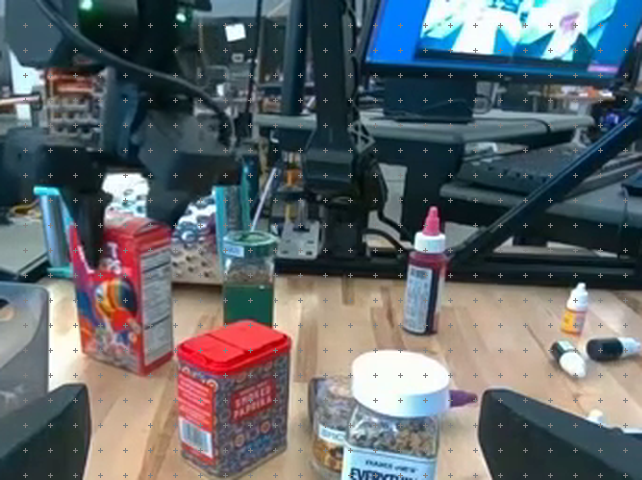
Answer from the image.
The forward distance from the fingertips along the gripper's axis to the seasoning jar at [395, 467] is 0.163 m.
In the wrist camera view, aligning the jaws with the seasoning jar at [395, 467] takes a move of 0.071 m right and 0.125 m down.
